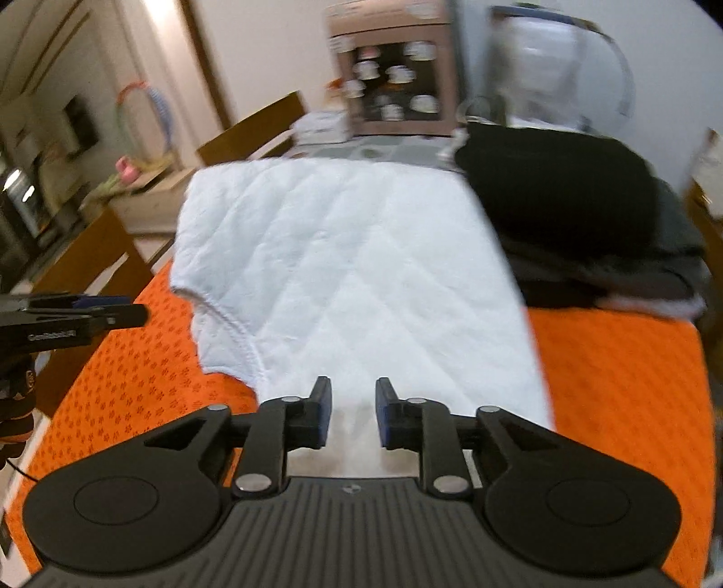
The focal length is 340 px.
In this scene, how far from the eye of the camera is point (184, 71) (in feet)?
6.699

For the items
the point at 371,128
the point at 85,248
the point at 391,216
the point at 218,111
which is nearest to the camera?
the point at 391,216

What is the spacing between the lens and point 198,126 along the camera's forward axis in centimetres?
239.3

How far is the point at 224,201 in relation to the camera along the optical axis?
255mm

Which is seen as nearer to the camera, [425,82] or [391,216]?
[391,216]

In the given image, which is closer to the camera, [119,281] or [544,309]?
[544,309]

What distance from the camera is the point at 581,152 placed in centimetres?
24.8

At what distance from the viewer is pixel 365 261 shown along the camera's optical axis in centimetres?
23.5

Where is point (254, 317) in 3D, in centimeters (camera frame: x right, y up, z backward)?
(-7.2, -0.7, -23.0)

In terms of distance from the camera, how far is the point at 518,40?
15.05 inches

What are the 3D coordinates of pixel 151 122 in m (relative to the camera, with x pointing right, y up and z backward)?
(-1.895, 1.699, -2.351)

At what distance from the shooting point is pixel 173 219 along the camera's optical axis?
2658 millimetres

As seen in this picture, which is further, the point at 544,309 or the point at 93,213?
the point at 93,213

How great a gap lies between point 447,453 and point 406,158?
660 mm

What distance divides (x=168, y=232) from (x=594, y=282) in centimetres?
304.6

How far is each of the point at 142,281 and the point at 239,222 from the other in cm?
52.8

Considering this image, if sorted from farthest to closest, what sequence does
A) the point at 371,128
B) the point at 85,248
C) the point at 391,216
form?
the point at 371,128, the point at 85,248, the point at 391,216

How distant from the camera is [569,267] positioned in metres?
0.294

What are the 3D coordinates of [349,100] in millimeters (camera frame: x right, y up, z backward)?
(-17, 499, -712)

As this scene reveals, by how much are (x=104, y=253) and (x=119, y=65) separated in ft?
9.910

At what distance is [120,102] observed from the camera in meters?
2.237

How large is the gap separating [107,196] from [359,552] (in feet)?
13.855

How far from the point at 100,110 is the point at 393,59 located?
3.687 metres
